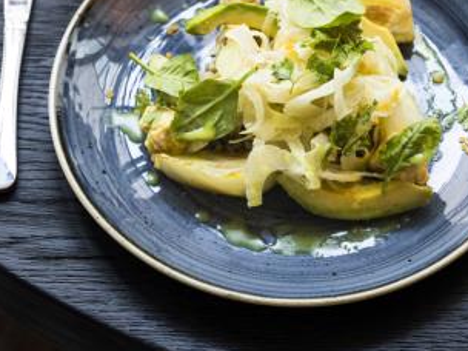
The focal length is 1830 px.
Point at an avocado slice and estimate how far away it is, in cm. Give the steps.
Pixel: (357, 197)
Endpoints: (284, 190), (428, 199)
Size in the image = sqrt((428 - 284)^2 + (199 - 190)^2) = 144 px
Actual size ≈ 7.5 cm
Distance = focal length * actual size / size in the image = 1830 * 7.5 / 144 = 95.3 cm
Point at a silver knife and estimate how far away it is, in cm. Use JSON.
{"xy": [14, 34], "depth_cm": 103.5}
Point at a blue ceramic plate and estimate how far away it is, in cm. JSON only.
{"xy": [280, 225], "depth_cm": 95.3}
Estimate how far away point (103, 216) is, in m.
0.949
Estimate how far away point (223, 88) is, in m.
0.950
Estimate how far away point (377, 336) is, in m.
0.926
